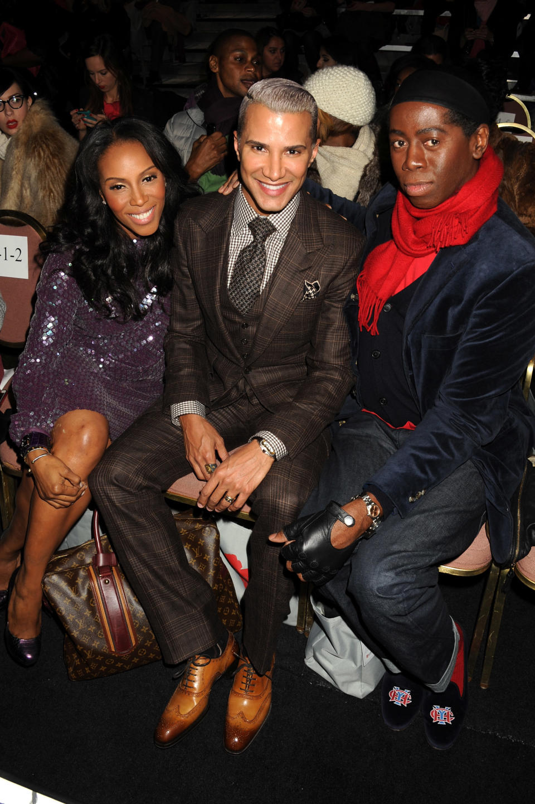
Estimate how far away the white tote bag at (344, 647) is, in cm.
225.6
